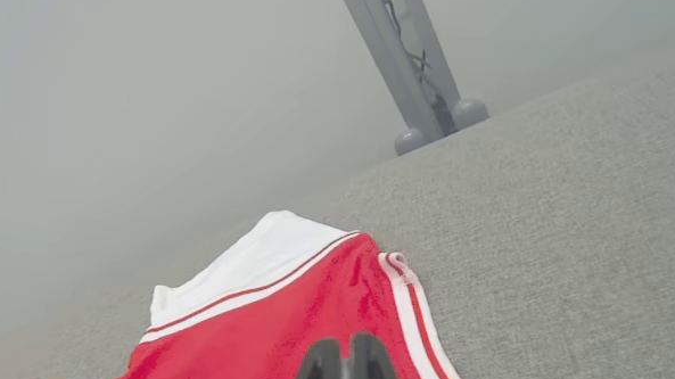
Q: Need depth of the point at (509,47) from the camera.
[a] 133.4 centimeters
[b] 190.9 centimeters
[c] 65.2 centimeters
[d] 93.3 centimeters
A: [c] 65.2 centimeters
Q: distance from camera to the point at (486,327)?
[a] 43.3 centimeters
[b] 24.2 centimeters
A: [b] 24.2 centimeters
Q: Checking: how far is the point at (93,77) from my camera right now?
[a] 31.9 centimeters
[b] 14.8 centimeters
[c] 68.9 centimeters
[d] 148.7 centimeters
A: [c] 68.9 centimeters
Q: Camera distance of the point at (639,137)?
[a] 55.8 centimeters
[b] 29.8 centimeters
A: [b] 29.8 centimeters
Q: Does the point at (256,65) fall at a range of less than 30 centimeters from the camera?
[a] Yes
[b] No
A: [b] No
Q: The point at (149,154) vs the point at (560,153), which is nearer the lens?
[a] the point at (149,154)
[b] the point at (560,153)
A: [b] the point at (560,153)
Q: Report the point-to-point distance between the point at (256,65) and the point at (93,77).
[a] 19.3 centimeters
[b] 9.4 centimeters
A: [a] 19.3 centimeters
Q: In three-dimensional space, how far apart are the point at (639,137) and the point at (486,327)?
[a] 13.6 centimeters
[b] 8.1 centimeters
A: [a] 13.6 centimeters
